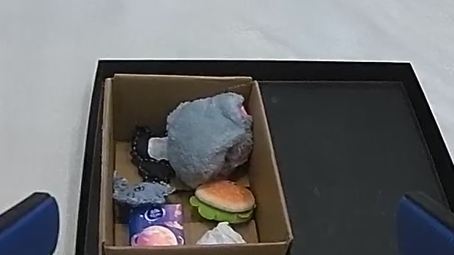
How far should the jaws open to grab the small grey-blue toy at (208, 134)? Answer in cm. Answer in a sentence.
The width of the small grey-blue toy at (208, 134) is 7.6 cm.
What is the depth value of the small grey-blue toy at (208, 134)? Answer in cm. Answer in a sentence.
Measured from the camera, the small grey-blue toy at (208, 134) is 46.9 cm away.
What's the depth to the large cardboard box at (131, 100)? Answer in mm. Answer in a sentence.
The large cardboard box at (131, 100) appears at a camera distance of 505 mm.
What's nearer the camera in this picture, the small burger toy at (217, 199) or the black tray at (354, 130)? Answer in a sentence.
Of the two, the small burger toy at (217, 199) and the black tray at (354, 130), the one nearest the camera is the small burger toy.
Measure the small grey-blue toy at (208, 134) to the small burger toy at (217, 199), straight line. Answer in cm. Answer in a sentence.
The vector from the small grey-blue toy at (208, 134) to the small burger toy at (217, 199) has a length of 5.7 cm.
